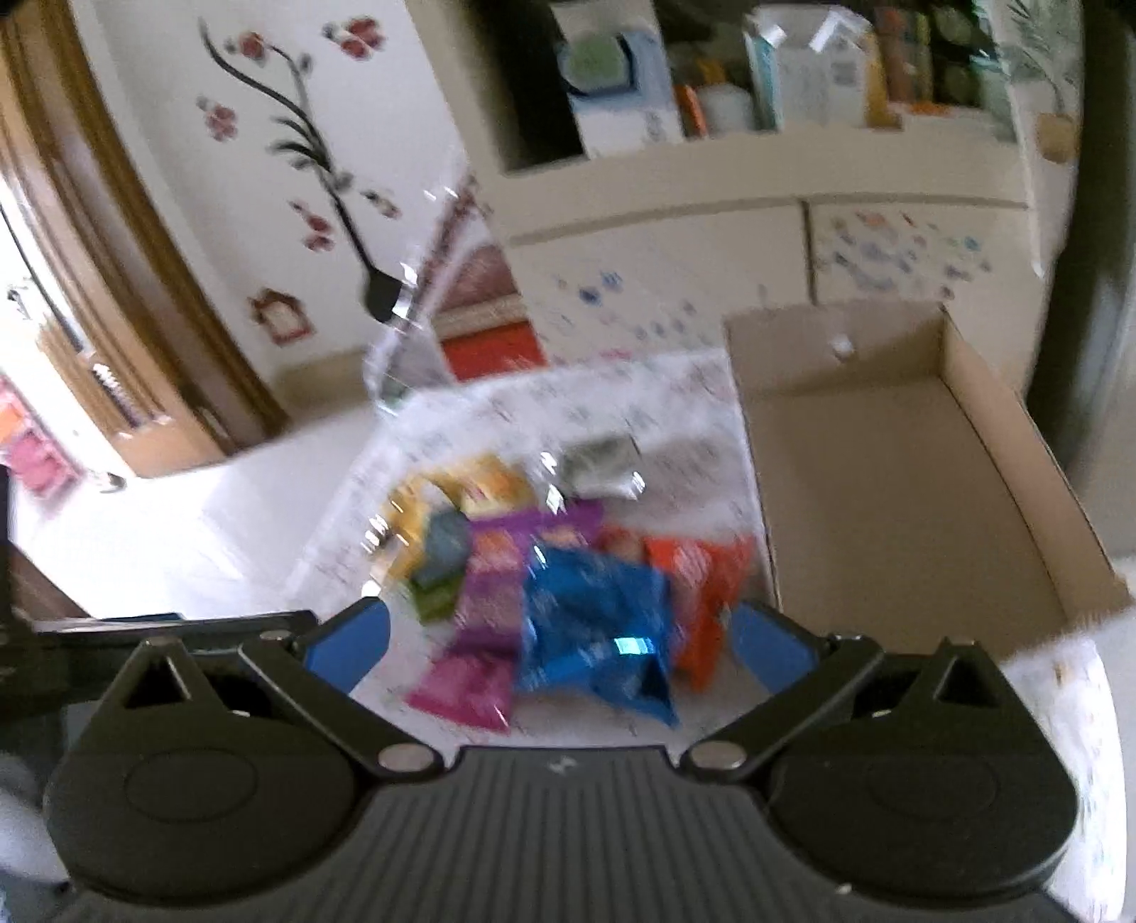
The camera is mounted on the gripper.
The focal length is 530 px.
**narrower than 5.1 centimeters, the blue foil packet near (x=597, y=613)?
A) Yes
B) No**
B)

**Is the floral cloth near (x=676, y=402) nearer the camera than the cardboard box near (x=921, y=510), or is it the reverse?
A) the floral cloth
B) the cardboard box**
B)

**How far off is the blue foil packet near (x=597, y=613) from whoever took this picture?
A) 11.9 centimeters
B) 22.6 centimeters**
B)

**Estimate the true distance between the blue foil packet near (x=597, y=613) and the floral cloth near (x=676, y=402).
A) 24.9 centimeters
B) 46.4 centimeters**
A)

